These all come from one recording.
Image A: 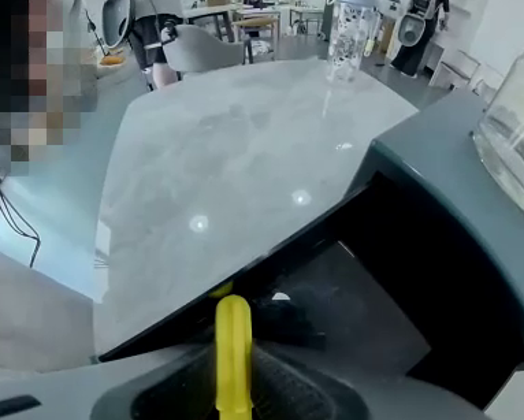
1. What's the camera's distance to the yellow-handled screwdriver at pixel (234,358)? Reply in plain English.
Roughly 91 millimetres from the viewpoint.
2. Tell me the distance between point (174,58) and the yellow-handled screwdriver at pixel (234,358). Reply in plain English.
Close to 1274 millimetres.
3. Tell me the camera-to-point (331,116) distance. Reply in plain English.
Estimated at 379 millimetres.
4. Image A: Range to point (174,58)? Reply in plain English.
Point (174,58) sits about 912 millimetres away.
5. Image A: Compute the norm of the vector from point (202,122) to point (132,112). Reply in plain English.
Somewhere around 198 millimetres.
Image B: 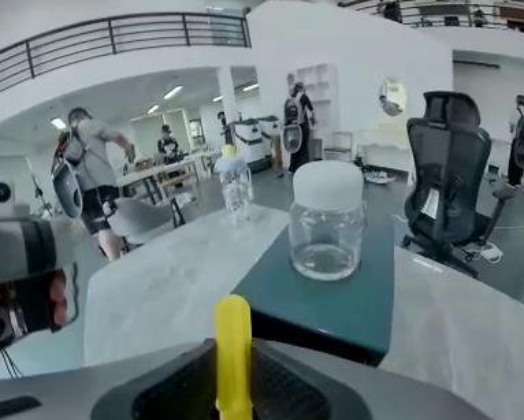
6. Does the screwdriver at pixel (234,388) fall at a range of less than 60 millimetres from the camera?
no
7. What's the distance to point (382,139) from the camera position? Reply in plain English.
I'd estimate 3206 millimetres.
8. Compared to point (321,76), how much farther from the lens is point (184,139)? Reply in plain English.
I'd say 1891 millimetres.
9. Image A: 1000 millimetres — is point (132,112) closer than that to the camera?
yes
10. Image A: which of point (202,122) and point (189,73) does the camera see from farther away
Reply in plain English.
Point (189,73) is more distant.
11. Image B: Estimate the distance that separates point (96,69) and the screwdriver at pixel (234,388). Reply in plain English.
Best guess: 4526 millimetres.
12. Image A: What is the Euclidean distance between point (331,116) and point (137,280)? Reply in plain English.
It comes to 415 millimetres.
